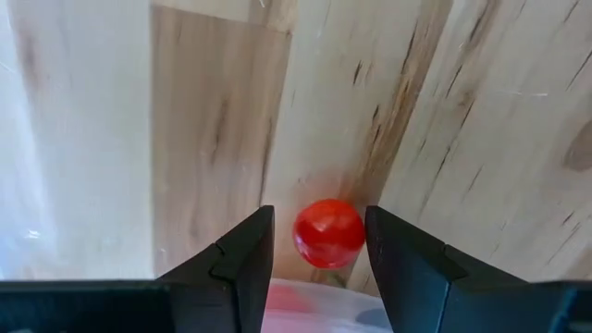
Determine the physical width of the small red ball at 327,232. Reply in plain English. Something like 0.025 m.
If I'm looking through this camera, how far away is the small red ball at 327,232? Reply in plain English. 0.104 m from the camera.
